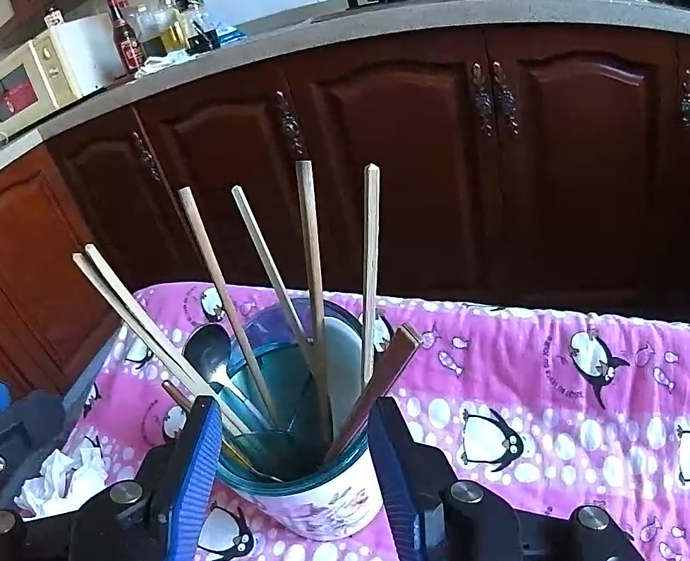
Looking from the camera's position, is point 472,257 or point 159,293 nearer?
point 159,293

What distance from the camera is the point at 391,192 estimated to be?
0.927 meters

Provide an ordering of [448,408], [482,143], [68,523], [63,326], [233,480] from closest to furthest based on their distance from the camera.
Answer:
1. [68,523]
2. [233,480]
3. [448,408]
4. [482,143]
5. [63,326]

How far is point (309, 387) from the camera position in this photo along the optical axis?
287mm

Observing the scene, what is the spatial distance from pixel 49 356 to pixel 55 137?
648 millimetres

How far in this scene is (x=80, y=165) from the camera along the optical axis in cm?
104.6

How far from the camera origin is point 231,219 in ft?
3.504

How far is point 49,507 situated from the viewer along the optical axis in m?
0.278

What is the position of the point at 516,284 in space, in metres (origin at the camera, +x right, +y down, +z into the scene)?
(0.411, 0.005, 0.987)

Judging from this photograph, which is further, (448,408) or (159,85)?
(159,85)

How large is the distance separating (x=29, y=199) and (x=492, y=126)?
1184mm

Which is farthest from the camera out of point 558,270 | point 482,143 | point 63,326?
point 63,326

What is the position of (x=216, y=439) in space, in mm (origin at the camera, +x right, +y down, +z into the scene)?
(-35, 44, 110)

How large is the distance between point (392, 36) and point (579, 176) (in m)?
0.458

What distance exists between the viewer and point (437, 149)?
0.838 metres

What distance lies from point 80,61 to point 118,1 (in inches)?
9.37

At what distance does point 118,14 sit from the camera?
3.332 ft

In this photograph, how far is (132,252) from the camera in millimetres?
1221

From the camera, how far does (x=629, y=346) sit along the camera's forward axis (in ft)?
0.983

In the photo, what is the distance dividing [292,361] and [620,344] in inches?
10.41

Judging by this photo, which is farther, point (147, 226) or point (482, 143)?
point (147, 226)

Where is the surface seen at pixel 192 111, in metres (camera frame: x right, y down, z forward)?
(-0.335, -0.389, 0.890)

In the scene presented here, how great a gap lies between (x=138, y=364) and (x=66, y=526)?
424mm
